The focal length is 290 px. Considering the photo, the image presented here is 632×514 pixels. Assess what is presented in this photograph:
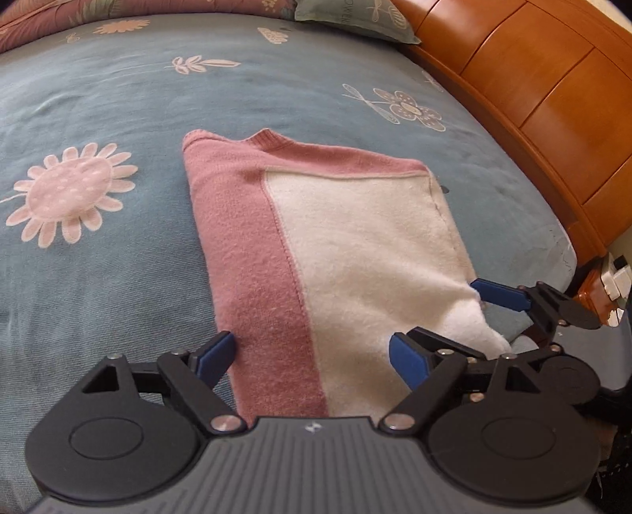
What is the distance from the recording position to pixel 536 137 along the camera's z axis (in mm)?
539

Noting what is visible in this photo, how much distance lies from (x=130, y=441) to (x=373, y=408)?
14.6 cm

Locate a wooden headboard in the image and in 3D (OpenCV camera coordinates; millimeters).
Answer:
(533, 99), at (577, -438, 508)

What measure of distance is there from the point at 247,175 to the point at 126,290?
12.4cm

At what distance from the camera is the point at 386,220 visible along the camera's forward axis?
0.789 feet

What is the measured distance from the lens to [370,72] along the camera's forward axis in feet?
1.86

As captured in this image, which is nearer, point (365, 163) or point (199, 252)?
point (199, 252)

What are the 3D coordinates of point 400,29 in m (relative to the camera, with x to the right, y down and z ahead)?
(0.293, -0.796, 0.713)

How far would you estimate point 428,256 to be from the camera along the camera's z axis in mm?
234

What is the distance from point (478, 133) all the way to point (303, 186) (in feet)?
2.02

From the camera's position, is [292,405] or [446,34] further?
[446,34]

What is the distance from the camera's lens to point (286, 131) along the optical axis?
12.93 inches

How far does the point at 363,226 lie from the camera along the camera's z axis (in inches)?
8.63

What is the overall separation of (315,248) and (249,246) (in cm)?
4.1

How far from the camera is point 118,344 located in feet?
0.53

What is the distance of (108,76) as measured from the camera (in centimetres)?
30.3

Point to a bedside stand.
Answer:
[594, 291]

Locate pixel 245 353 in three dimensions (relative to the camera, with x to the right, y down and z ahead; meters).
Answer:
(-0.037, 0.047, 0.153)

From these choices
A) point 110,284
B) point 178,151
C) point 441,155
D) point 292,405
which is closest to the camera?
point 292,405
